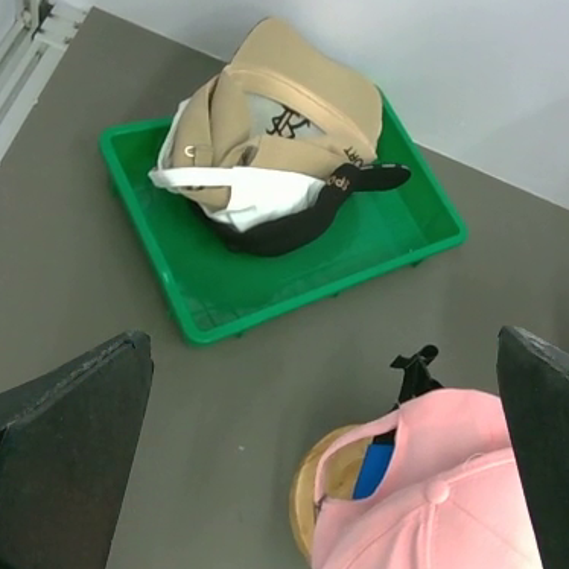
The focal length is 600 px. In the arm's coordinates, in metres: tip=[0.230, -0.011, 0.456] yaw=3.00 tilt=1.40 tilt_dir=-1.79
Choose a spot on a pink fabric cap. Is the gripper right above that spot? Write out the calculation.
Pink fabric cap: pixel (434, 553)
Going straight down, the gripper lands at: (130, 525)
Offset right in the image ≈ 0.167 m
Offset up in the image ≈ -0.030 m
Image right, in the arm's axes = (cos(yaw), sin(yaw)) = (cos(3.00), sin(3.00)) = (-0.990, 0.141)
Image up, in the arm's axes = (-sin(yaw), cos(yaw)) = (-0.141, -0.990)
Move = offset right × image right + offset up × image up = 0.167 × (-0.990, 0.141) + (-0.030) × (-0.141, -0.990) = (-0.161, 0.053) m
New position = tip + move = (0.230, -0.011) + (-0.161, 0.053) = (0.069, 0.042) m
Length of the move = √((-0.161)² + 0.053²) = 0.169 m
Lined up (within 0.02 m)? 0.169 ≥ 0.02, so no
